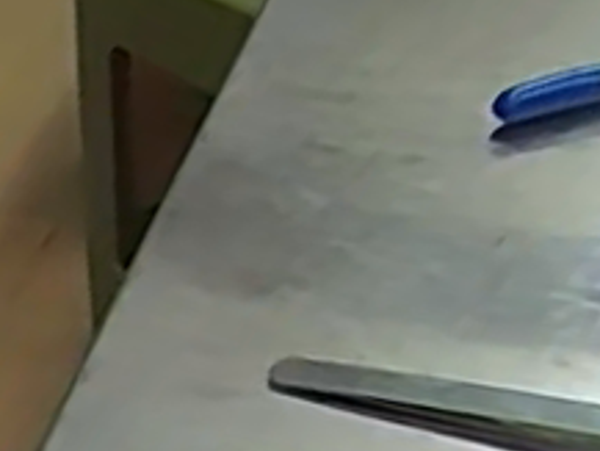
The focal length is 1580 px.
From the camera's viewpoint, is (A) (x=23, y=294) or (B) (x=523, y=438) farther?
(A) (x=23, y=294)

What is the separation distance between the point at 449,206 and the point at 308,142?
48 mm

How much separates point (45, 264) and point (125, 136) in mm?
261

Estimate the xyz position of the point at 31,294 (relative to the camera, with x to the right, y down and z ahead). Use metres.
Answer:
(-0.240, 0.062, 1.404)

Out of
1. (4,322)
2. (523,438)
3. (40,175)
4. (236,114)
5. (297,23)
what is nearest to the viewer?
(523,438)

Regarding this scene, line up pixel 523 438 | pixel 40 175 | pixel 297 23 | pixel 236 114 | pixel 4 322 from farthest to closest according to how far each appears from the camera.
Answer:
pixel 40 175, pixel 4 322, pixel 297 23, pixel 236 114, pixel 523 438

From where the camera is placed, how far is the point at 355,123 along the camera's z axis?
0.441m

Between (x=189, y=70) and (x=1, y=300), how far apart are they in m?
0.397

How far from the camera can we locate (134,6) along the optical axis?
116.3 cm

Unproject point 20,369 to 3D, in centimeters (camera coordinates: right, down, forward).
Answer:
(-23.8, 12.2, 133.5)

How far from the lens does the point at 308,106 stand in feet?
1.478

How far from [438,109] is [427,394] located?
0.127 meters

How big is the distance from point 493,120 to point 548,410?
4.92 inches

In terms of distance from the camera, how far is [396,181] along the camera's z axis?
41.8cm

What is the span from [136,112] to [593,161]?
813mm

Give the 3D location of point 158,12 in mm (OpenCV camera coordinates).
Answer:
(-101, -153, 1139)

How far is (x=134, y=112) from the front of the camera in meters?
1.211

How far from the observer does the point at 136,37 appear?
3.854ft

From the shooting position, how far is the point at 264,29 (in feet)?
1.643

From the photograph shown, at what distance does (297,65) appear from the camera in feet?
1.544

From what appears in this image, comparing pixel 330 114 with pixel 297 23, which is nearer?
pixel 330 114

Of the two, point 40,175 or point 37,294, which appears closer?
point 37,294
